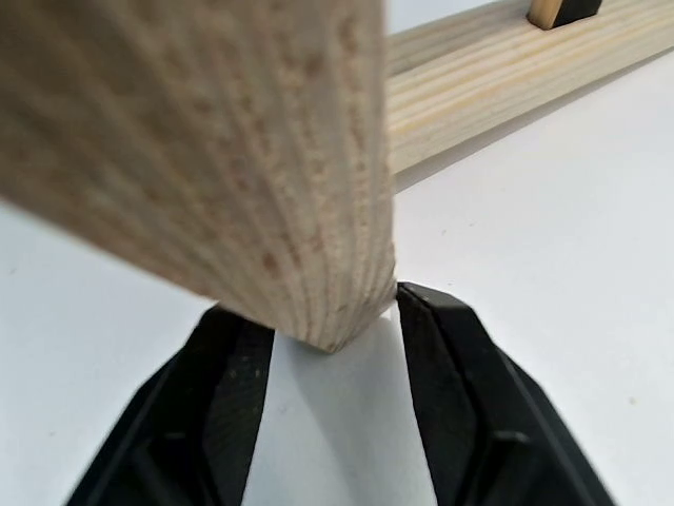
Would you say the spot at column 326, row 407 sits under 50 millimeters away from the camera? No
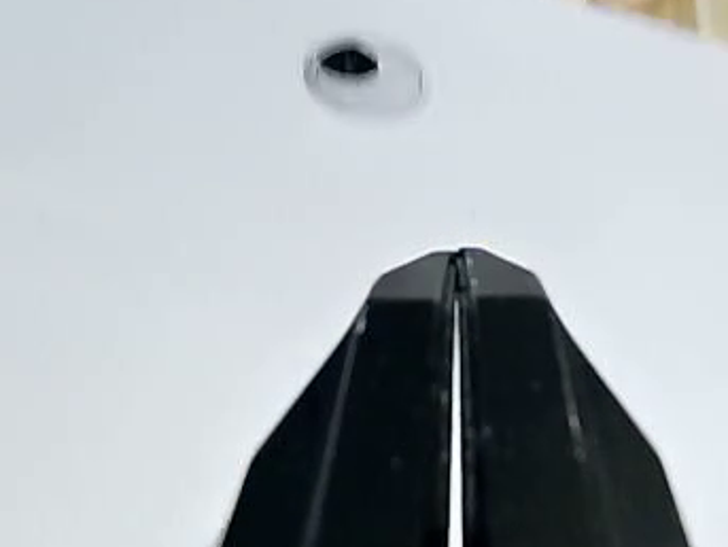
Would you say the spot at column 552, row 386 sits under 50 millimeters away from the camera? No
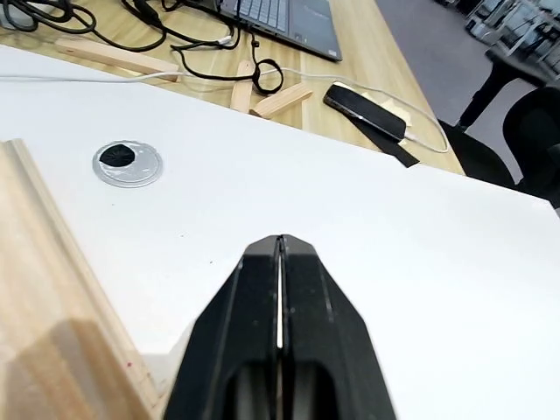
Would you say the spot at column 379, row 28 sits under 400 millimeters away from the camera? No
